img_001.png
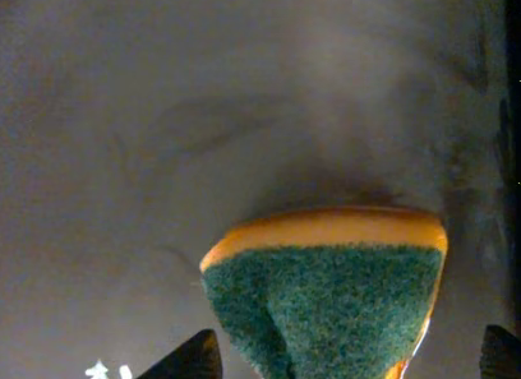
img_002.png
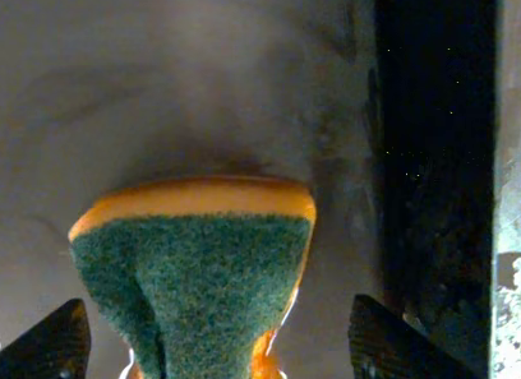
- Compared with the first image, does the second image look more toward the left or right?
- right
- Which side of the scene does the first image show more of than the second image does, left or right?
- left
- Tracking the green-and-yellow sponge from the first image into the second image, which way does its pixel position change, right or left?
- left
